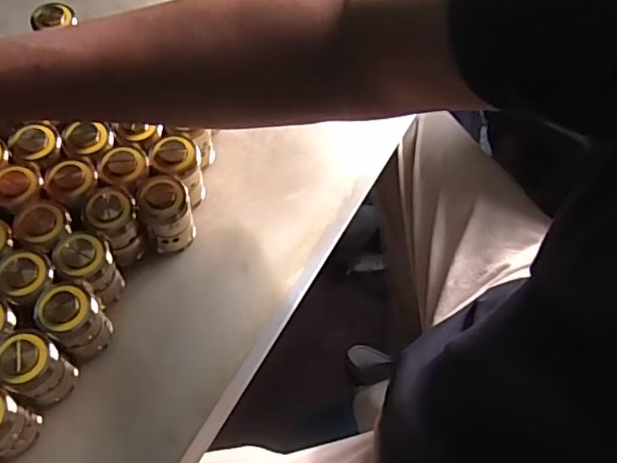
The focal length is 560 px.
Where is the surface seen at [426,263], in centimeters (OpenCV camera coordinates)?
(13.6, 3.7, 66.1)

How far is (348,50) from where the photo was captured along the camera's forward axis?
1.097ft

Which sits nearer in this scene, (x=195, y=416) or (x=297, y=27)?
(x=297, y=27)

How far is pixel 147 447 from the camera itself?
382 millimetres

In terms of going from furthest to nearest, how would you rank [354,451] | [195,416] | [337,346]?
[337,346] → [354,451] → [195,416]

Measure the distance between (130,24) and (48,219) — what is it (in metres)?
0.153

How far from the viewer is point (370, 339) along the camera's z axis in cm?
128.1

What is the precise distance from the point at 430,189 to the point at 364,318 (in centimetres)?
66.1

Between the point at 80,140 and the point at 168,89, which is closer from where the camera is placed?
the point at 168,89

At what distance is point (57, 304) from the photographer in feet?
1.175

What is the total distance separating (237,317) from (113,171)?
147 mm

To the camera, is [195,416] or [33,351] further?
[195,416]

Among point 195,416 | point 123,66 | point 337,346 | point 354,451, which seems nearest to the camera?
point 123,66

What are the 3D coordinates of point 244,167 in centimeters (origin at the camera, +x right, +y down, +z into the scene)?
(-5.7, -5.7, 49.4)

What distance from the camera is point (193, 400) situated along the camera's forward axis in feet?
1.316

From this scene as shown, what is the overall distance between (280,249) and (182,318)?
0.322ft

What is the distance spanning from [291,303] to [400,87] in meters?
0.192

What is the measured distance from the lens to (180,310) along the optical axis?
0.431 m

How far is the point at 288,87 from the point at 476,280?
1.203ft

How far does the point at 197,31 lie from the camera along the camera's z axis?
1.075 ft

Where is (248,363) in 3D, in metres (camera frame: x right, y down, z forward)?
(-0.046, 0.100, 0.420)

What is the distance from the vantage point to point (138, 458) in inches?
14.84

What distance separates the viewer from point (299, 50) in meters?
0.336
